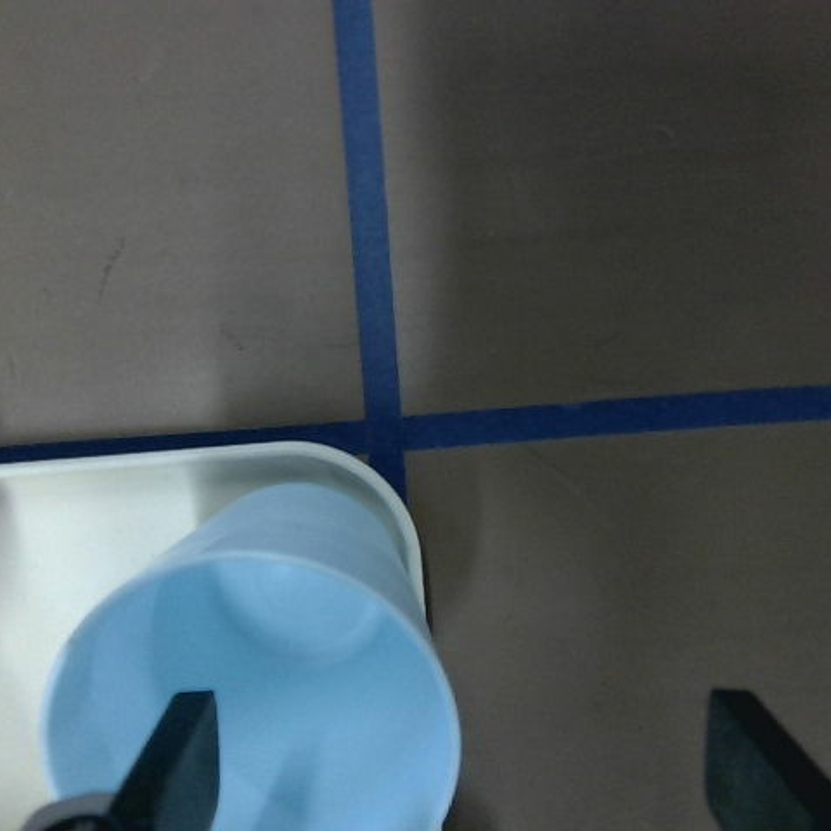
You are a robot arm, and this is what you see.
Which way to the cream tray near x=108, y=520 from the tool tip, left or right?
Left
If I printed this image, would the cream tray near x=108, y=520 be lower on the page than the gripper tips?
No
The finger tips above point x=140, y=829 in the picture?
Yes
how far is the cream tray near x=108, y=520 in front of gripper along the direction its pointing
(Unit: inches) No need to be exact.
About 2 in
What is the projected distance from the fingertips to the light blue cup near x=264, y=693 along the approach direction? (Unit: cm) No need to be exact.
About 4 cm
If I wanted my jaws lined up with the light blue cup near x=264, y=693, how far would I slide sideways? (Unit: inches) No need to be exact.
Left 2 in
